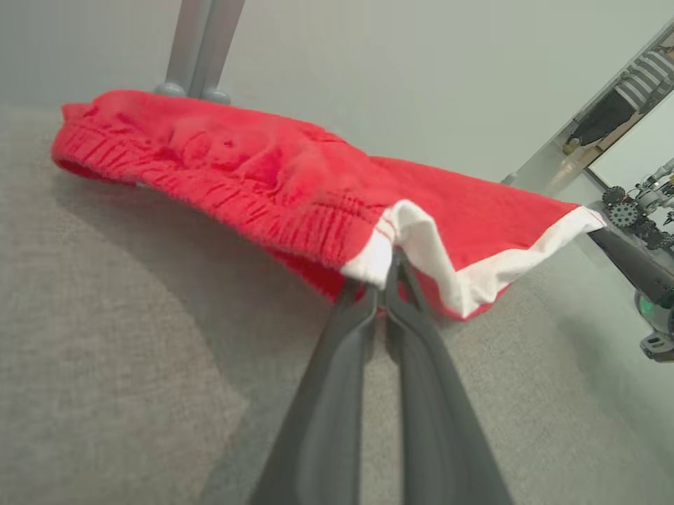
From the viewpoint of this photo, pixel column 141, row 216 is 18.0 centimetres away.
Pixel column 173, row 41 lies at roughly 43.5 centimetres from the camera.
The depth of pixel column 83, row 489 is 10.7 centimetres.
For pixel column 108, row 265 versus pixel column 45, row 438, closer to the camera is pixel column 45, row 438.
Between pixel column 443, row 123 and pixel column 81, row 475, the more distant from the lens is pixel column 443, row 123.
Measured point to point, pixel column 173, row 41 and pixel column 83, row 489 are 48.7 centimetres apart.
